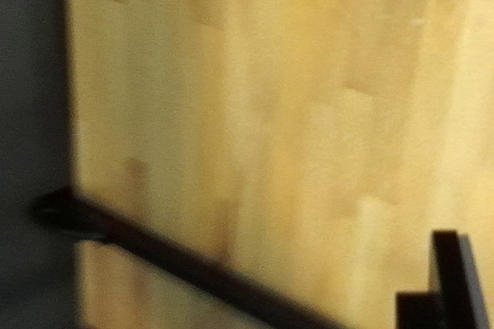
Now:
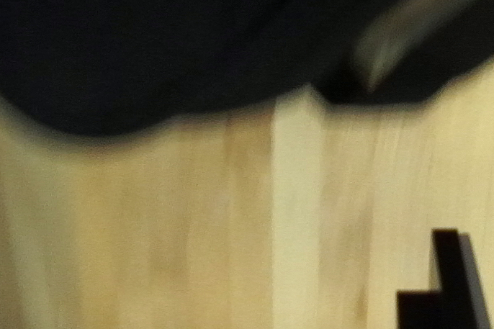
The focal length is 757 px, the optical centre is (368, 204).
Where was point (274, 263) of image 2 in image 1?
[456, 74]
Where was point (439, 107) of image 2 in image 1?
out of view
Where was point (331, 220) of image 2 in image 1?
out of view
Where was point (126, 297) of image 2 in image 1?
[317, 104]
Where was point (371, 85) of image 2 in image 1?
out of view
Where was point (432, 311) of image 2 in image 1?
on the gripper
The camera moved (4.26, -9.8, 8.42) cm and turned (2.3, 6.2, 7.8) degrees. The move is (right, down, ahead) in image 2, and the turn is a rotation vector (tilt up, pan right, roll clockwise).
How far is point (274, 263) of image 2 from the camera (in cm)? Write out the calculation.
Match in image 1: (456, 74)
Lens distortion: small
With the camera's turn undone = (456, 74) rotated by (-2.3, -6.2, -7.8) degrees = (357, 101)
Disparity in y = 101 − 263 = -162 px
Pixels from centre = 101 − 204 = -103 px
Depth = (focal length × move down − pixels from centre × move ahead) / disparity = (757 × (-9.8) − (-103) × 8.42) / (-162) = (-7418.6 − (-867.26)) / (-162) = -6551.34 / (-162) = 40.4 cm
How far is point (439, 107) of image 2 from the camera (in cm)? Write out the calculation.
Match in image 1: out of view, so can't triangulate
Depth by eye ≈ 33.5 cm
